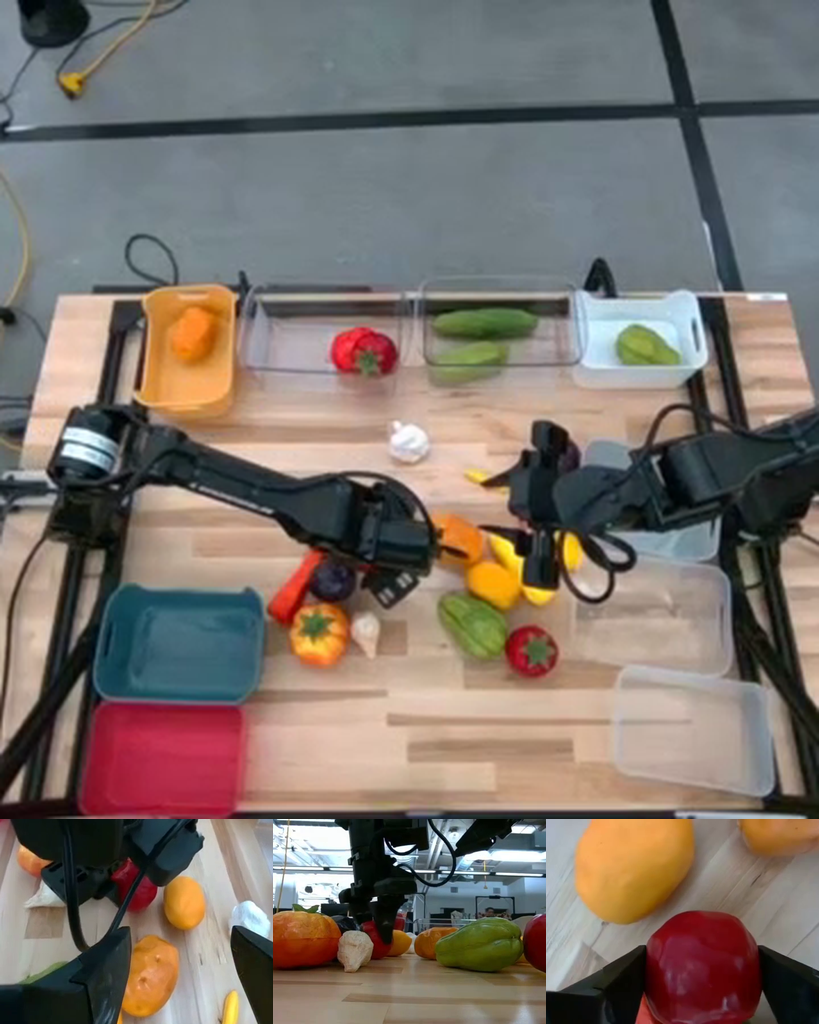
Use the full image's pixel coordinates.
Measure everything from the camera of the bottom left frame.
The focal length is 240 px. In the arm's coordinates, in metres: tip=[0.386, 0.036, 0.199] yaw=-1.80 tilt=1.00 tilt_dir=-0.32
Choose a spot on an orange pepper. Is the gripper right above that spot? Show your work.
Orange pepper: pixel (150, 972)
Spot straight below the gripper: (148, 1008)
Error right in the image ≈ 0.001 m
Error up in the image ≈ 0.033 m
Image right, in the arm's axes = (cos(yaw), sin(yaw)) = (cos(-1.80), sin(-1.80)) = (-0.227, -0.974)
Image up, in the arm's axes = (-sin(yaw), cos(yaw)) = (0.974, -0.227)
Move = error right × image right + error up × image up = 0.001 × (-0.227, -0.974) + 0.033 × (0.974, -0.227) = (0.032, -0.008) m
New position = tip + move = (0.386, 0.036) + (0.032, -0.008) = (0.418, 0.028) m
Distance to move = √(0.032² + (-0.008)²) = 0.033 m
Lined up (within 0.02 m)? 0.033 ≥ 0.02, so no
